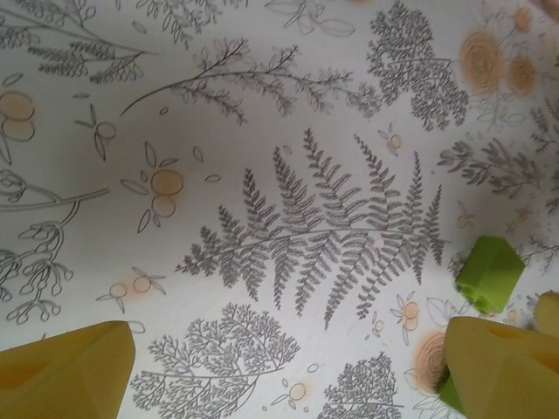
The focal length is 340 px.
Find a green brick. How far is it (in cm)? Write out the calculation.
Location: (490, 274)
Opposite edges: (474, 305), (507, 243)
Size in the image = sqrt((507 - 474)^2 + (305 - 243)^2) = 70 px
Real size ≈ 4.5 cm
Depth = focal length * real size / size in the image = 340 * 4.5 / 70 = 21.9 cm
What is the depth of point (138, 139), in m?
0.14
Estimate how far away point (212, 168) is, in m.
0.15
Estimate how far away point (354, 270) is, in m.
0.18
